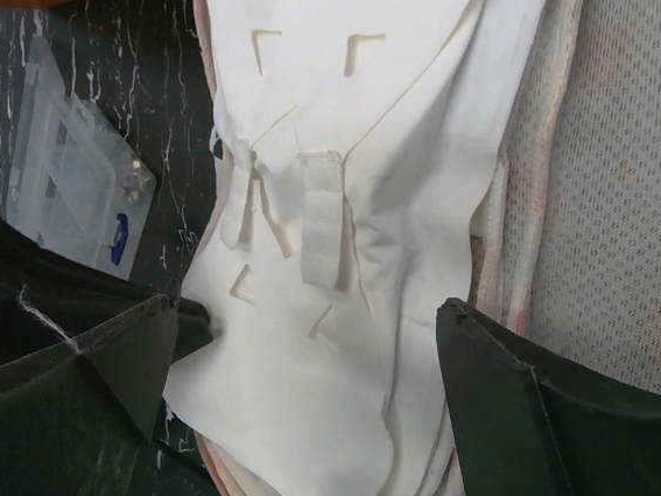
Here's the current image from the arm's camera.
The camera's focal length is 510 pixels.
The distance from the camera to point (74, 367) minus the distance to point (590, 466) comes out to 2.6 centimetres.
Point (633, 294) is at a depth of 15.2 centimetres.
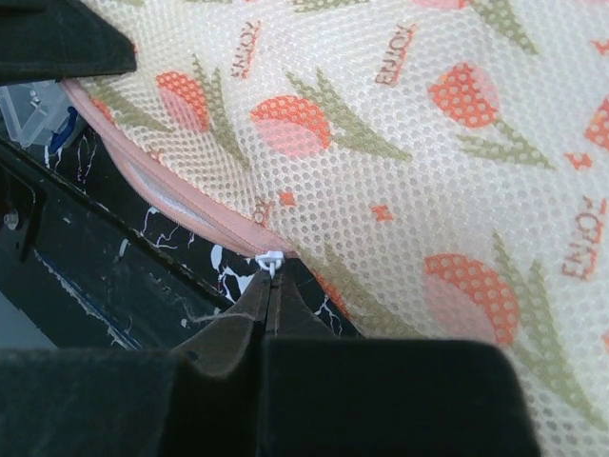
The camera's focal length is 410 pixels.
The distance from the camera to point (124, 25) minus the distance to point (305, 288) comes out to -5.2 centimetres.
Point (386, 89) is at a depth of 13.1 centimetres.
